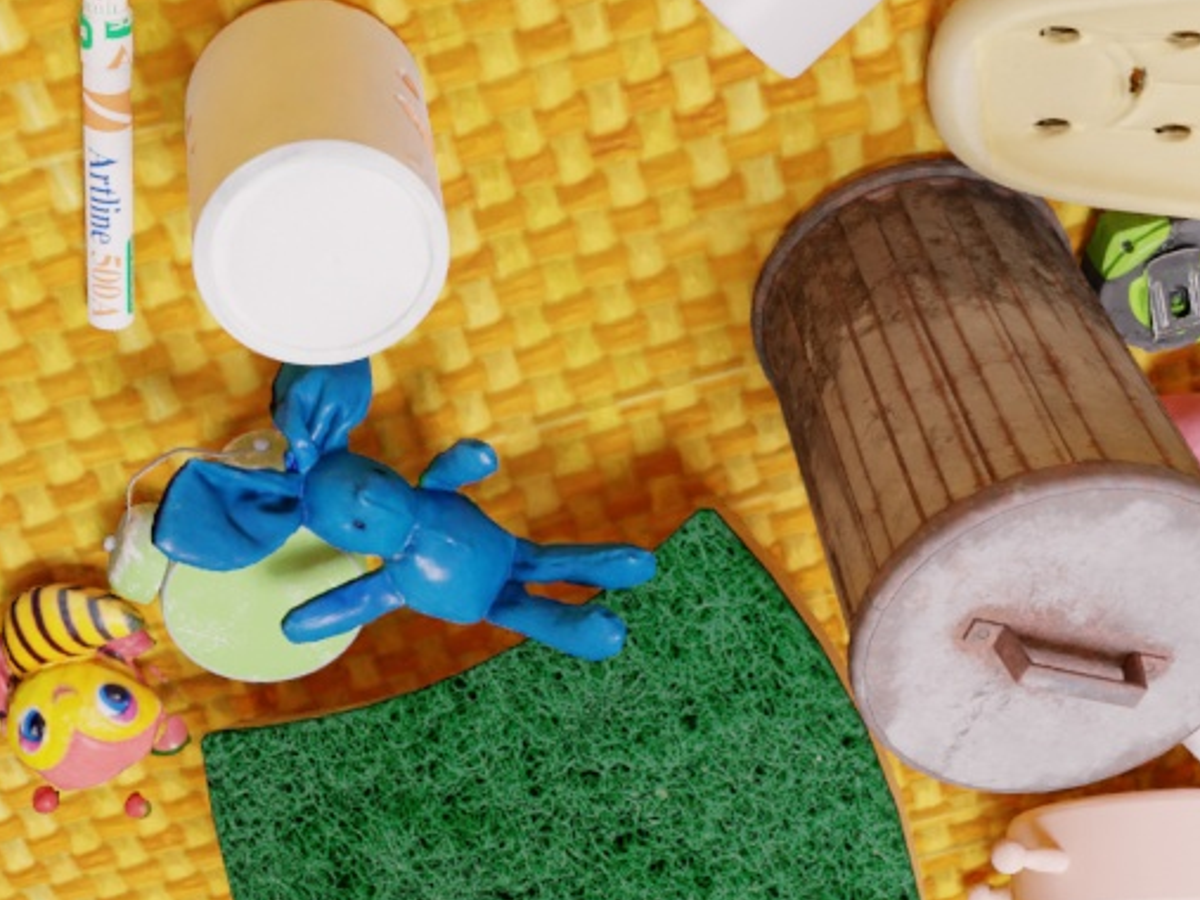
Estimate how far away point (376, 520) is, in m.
0.748
